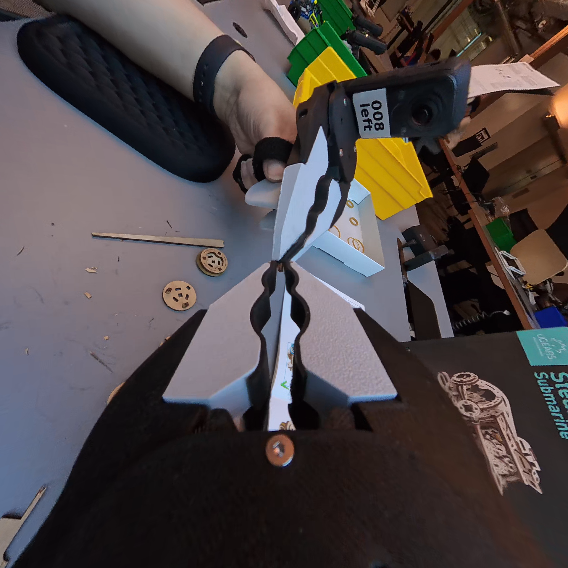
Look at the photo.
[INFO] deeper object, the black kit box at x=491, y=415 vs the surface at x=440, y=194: The surface at x=440, y=194
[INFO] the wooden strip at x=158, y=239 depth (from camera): 8.0 inches
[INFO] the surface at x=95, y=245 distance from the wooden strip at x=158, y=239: 1.7 inches
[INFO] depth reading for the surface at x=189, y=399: 2.5 inches
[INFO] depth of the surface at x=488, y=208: 85.0 inches
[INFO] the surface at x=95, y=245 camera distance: 6.9 inches
